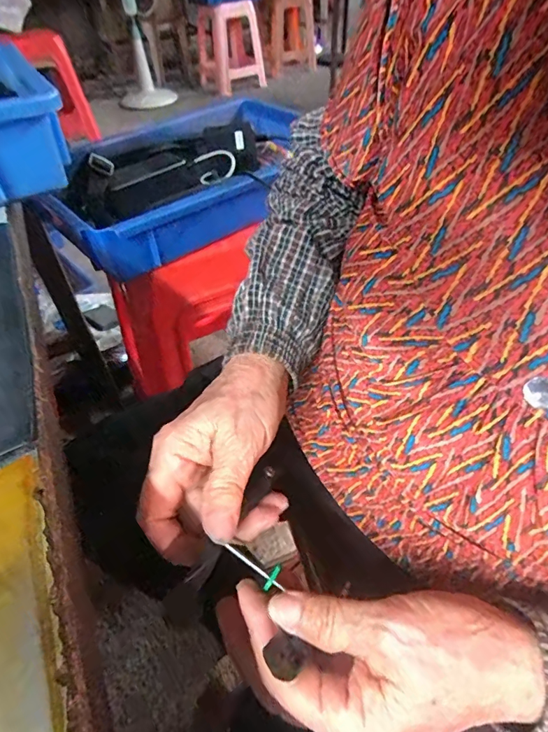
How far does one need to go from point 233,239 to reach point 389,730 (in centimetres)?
53.8

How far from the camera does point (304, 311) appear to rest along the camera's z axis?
0.30 metres

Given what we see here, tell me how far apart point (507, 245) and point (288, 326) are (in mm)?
145

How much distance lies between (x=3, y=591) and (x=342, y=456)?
20.0 centimetres

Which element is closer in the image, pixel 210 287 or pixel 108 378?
pixel 210 287

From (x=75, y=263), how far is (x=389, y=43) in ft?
3.81

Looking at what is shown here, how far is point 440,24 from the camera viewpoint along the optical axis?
174 millimetres

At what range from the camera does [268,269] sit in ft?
1.00

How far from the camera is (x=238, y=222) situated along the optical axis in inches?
22.82

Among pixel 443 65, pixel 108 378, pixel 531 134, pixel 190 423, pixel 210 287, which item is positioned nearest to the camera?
pixel 531 134

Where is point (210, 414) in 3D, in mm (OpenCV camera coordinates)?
(-36, 27, 245)

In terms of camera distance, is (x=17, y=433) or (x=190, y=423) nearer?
(x=17, y=433)

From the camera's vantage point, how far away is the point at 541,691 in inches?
6.68

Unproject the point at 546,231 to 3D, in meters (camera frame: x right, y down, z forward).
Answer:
(0.099, -0.049, 0.157)

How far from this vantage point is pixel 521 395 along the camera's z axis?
0.582 ft

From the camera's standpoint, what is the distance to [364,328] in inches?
9.16

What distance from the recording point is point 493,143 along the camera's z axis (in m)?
0.16

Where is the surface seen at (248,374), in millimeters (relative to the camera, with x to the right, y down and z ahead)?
(-15, 5, 260)

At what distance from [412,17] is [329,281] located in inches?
6.13

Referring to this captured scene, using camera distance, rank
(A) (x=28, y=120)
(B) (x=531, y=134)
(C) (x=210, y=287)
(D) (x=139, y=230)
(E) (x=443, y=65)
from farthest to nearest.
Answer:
(C) (x=210, y=287) > (D) (x=139, y=230) > (A) (x=28, y=120) > (E) (x=443, y=65) > (B) (x=531, y=134)

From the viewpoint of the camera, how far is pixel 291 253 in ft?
1.02

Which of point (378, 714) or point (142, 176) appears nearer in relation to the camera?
point (378, 714)

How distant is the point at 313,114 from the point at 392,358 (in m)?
0.24
